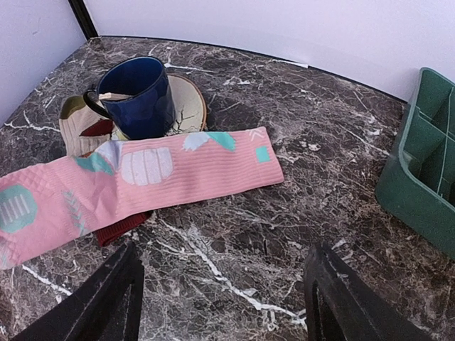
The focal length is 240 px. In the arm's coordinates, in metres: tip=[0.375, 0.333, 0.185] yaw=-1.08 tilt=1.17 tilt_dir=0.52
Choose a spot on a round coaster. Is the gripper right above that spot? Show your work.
Round coaster: at (190, 106)
Going straight down, the gripper lands at: (235, 292)
Gap right in the image ≈ -0.059 m
Gap up in the image ≈ 0.239 m
Image right, in the arm's axes = (cos(yaw), sin(yaw)) = (cos(-1.08), sin(-1.08)) = (0.471, -0.882)
Image up, in the arm's axes = (-sin(yaw), cos(yaw)) = (0.882, 0.471)
Move = gap right * image right + gap up * image up = -0.059 * (0.471, -0.882) + 0.239 * (0.882, 0.471) = (0.183, 0.165) m
Target = tip + move = (0.375, 0.333) + (0.183, 0.165) = (0.558, 0.498) m
Length of the move = sqrt(0.183^2 + 0.165^2) = 0.246 m
Lined up (within 0.02 m)? 0.246 >= 0.02, so no
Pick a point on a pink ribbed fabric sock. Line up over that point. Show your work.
Pink ribbed fabric sock: at (55, 202)
Going straight down, the gripper lands at: (235, 292)
Gap right in the image ≈ -0.175 m
Gap up in the image ≈ 0.064 m
Image right, in the arm's axes = (cos(yaw), sin(yaw)) = (cos(-1.08), sin(-1.08)) = (0.471, -0.882)
Image up, in the arm's axes = (-sin(yaw), cos(yaw)) = (0.882, 0.471)
Move = gap right * image right + gap up * image up = -0.175 * (0.471, -0.882) + 0.064 * (0.882, 0.471) = (-0.026, 0.184) m
Target = tip + move = (0.375, 0.333) + (-0.026, 0.184) = (0.349, 0.517) m
Length of the move = sqrt((-0.026)^2 + 0.184^2) = 0.186 m
Lined up before the move (within 0.02 m)? 0.186 >= 0.02, so no
